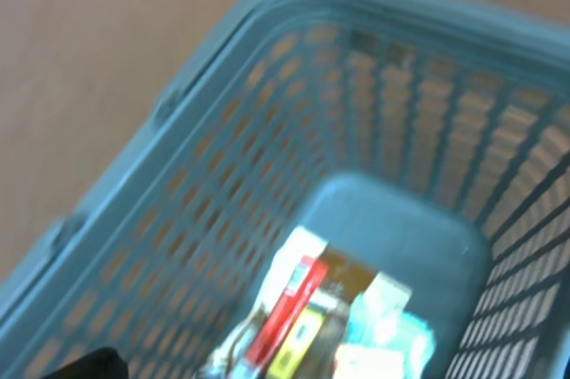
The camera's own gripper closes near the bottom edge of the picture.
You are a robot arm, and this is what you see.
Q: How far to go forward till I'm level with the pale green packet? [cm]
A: The pale green packet: 20 centimetres.
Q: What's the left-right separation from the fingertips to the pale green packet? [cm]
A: 4 centimetres right.
